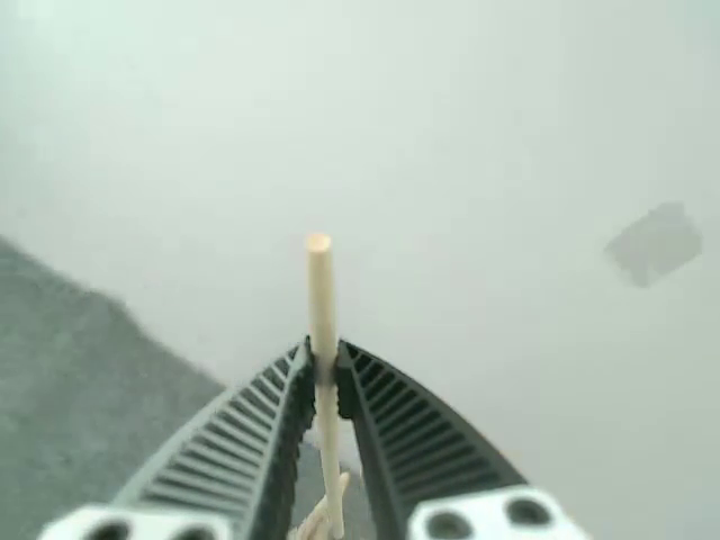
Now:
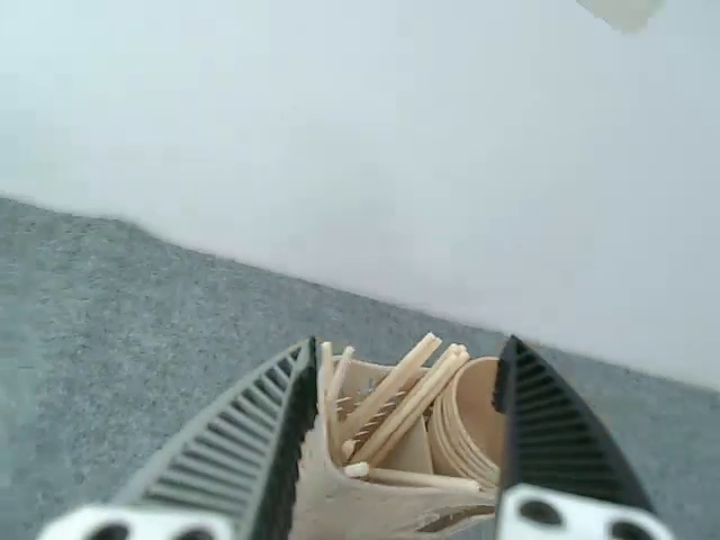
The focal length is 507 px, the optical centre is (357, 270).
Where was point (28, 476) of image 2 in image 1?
out of view
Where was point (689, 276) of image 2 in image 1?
[630, 513]
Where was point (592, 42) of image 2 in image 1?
[593, 280]
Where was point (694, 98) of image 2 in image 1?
[668, 353]
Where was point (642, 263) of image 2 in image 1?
[591, 489]
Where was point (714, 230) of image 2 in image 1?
[662, 475]
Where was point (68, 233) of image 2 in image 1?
[48, 295]
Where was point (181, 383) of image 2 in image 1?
[107, 493]
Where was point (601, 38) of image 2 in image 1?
[601, 280]
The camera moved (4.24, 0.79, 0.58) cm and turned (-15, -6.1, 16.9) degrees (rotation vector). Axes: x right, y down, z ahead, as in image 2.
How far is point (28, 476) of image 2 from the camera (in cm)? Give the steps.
Same point in image 1: out of view, so can't triangulate
Estimated depth ≈ 32.6 cm
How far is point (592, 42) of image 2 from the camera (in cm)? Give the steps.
Same point in image 1: (593, 280)
Lens distortion: small
Corrected for the turn = (593, 280) rotated by (15, 6.1, -16.9) degrees = (647, 56)
Shift in x = 647 − 592 = 55 px
Pixels from centre = 647 − 357 = 290 px
Depth = (focal length × move right − pixels from centre × move ahead) ÷ shift = (507 × 4.24 − 290 × 0.58) ÷ 55 = (2149.68 − 168.2) ÷ 55 = 1981.48 ÷ 55 = 36.0 cm
